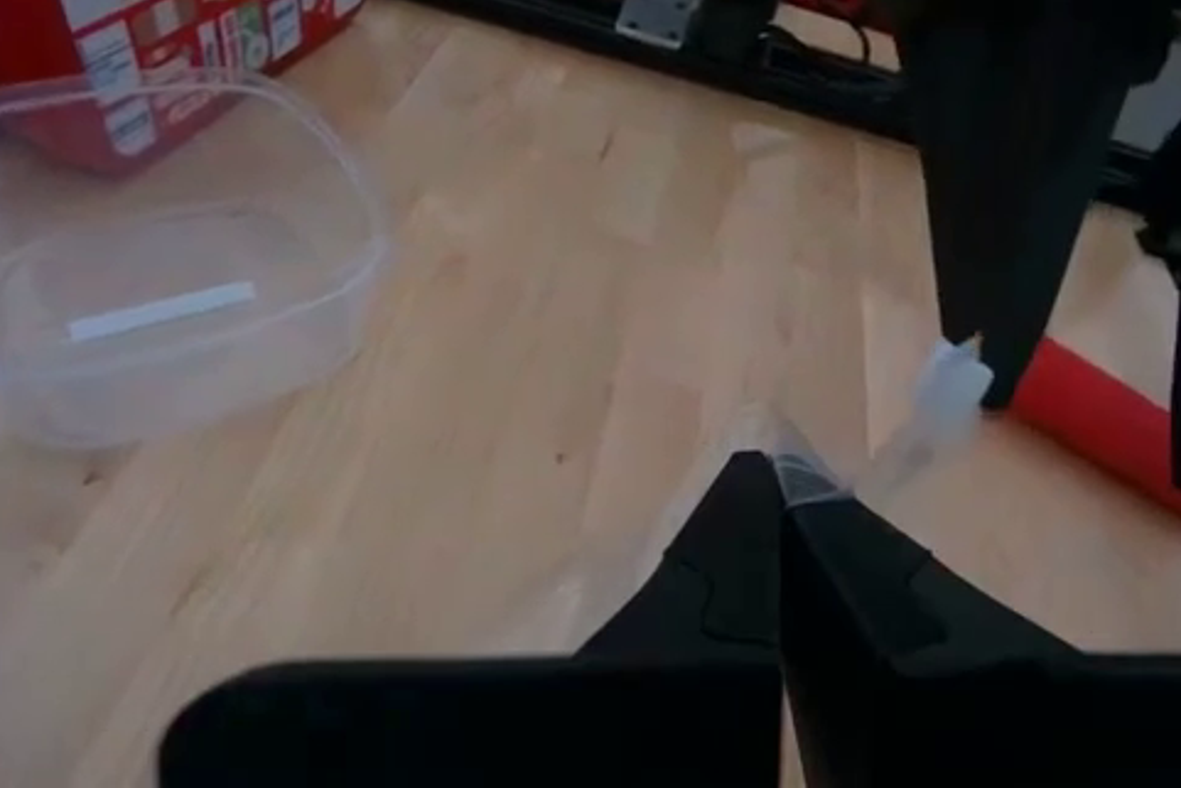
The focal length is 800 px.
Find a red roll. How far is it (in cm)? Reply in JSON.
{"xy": [1118, 433], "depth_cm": 40.5}
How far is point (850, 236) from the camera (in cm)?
50.8
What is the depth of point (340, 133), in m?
0.455
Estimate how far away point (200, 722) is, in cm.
3.6
